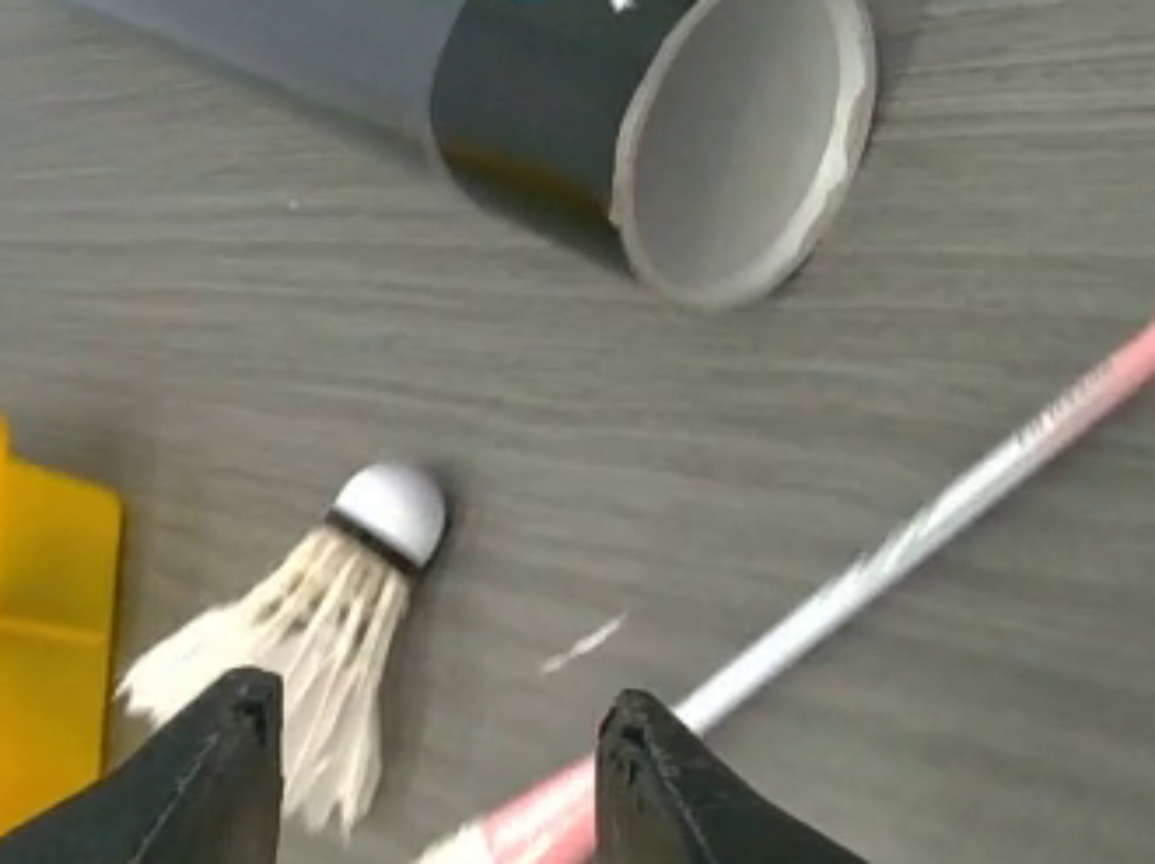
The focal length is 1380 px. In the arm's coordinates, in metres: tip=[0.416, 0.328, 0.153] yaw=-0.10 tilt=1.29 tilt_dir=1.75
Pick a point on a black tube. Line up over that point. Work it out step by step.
Black tube: at (649, 92)
Where the gripper would land: (947, 822)
Gap right in the image ≈ -0.010 m
Gap up in the image ≈ 0.119 m
Image right, in the arm's axes = (cos(yaw), sin(yaw)) = (cos(-0.10), sin(-0.10)) = (0.995, -0.100)
Image up, in the arm's axes = (-sin(yaw), cos(yaw)) = (0.100, 0.995)
Move = gap right · image right + gap up · image up = -0.010 · (0.995, -0.100) + 0.119 · (0.100, 0.995) = (0.002, 0.119) m
Goal = tip + move = (0.416, 0.328) + (0.002, 0.119) = (0.418, 0.447) m
Distance to move = √(0.002² + 0.119²) = 0.119 m
Lined up to begin with (within 0.02 m)? 0.119 ≥ 0.02, so no
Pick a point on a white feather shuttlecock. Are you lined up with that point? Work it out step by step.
White feather shuttlecock: at (323, 617)
Where the gripper would land: (947, 822)
Gap right in the image ≈ -0.127 m
Gap up in the image ≈ 0.053 m
Image right, in the arm's axes = (cos(yaw), sin(yaw)) = (cos(-0.10), sin(-0.10)) = (0.995, -0.100)
Image up, in the arm's axes = (-sin(yaw), cos(yaw)) = (0.100, 0.995)
Move = gap right · image right + gap up · image up = -0.127 · (0.995, -0.100) + 0.053 · (0.100, 0.995) = (-0.121, 0.065) m
Goal = tip + move = (0.416, 0.328) + (-0.121, 0.065) = (0.295, 0.393) m
Distance to move = √((-0.121)² + 0.065²) = 0.137 m
Lined up (within 0.02 m)? 0.137 ≥ 0.02, so no
